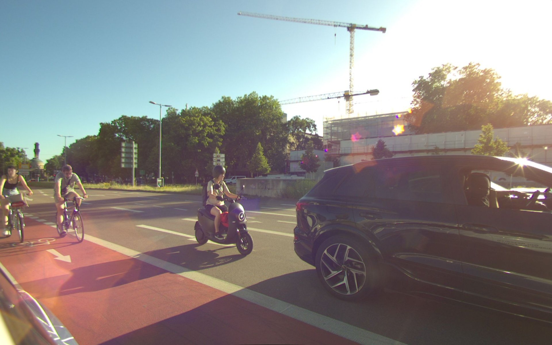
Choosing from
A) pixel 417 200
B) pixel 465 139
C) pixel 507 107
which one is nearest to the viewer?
pixel 417 200

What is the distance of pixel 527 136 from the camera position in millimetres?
37185

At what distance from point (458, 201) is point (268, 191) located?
572 inches

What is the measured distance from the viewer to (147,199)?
18915 millimetres

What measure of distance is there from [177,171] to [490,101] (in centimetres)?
6628

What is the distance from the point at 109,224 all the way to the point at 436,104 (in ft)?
181

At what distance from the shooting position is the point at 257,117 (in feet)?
259

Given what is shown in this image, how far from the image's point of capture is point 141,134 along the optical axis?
249 feet

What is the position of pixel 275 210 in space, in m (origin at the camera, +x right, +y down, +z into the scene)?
(0.14, 1.56, 11.99)

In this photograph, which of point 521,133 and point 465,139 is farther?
point 465,139

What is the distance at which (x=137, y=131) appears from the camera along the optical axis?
74806 mm

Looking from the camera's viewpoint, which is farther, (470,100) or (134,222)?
(470,100)

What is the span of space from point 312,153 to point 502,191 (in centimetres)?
3295

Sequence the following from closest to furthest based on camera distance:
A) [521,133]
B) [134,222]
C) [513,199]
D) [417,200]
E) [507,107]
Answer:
[417,200] → [513,199] → [134,222] → [521,133] → [507,107]

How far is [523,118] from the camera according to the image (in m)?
53.3

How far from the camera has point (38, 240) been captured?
6.91 metres

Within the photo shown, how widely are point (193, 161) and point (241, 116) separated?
21.4 meters

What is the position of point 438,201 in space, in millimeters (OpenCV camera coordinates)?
(1666, 286, 2860)

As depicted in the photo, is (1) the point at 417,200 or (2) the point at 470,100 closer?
(1) the point at 417,200

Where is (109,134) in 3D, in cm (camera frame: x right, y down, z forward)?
(-4500, -1009, 7945)

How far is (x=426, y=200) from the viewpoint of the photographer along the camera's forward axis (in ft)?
9.56

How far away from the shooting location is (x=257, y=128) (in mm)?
79482

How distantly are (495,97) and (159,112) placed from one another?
5172cm
